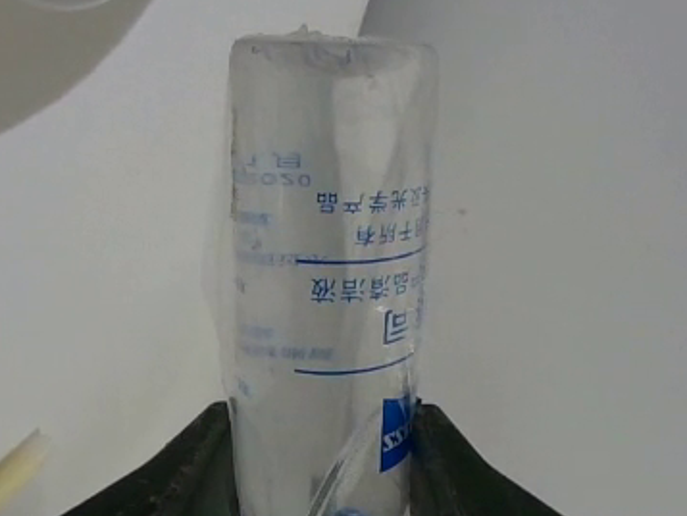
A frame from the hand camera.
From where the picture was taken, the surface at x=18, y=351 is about 41 centimeters away.
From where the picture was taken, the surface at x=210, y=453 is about 11 centimeters away.
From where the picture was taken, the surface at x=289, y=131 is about 11 centimeters away.
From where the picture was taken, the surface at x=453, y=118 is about 69 centimeters away.
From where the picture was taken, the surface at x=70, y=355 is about 46 centimeters away.
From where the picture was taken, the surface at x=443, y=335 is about 84 centimeters away.
